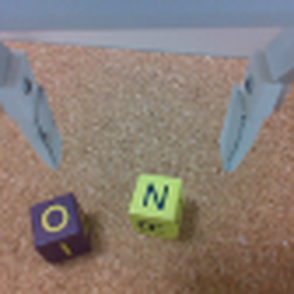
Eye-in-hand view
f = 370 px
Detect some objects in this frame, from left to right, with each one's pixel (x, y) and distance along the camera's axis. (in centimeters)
- purple letter cube: [61, 232]; 26.8 cm
- yellow-green letter cube: [155, 208]; 27.1 cm

